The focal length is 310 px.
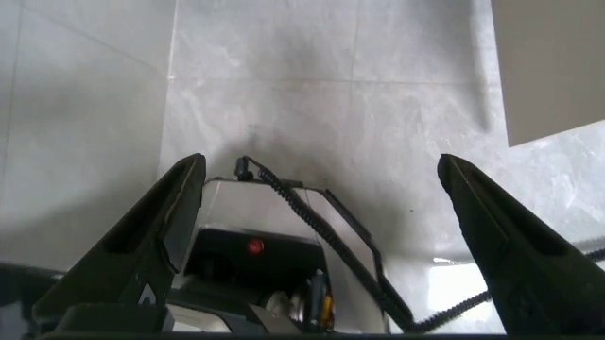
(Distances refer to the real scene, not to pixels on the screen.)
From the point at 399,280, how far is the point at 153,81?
33.29 inches

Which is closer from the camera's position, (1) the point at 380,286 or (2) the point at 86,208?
(1) the point at 380,286

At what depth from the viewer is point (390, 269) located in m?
0.739

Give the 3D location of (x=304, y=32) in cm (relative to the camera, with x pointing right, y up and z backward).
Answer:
(1.4, 36.6, -82.2)

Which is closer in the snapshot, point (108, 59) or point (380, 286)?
point (380, 286)

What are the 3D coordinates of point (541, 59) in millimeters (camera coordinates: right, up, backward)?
(341, 154, -429)

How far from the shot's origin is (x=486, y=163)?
68.8cm

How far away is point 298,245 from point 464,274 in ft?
1.390

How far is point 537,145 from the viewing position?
662 mm

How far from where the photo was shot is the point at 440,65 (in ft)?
2.379

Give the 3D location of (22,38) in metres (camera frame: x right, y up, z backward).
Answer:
(-0.527, 0.250, -0.584)

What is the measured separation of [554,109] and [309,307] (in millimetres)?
455

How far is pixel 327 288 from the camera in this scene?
1.723 ft

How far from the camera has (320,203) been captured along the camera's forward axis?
1.769 ft

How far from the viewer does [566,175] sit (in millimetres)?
643

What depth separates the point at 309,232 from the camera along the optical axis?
0.540 meters

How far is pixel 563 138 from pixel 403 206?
1.192ft

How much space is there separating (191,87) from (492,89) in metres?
0.789

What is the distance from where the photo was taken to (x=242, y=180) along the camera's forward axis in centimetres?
59.1

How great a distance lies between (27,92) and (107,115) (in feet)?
0.551

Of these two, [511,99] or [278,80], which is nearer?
[511,99]
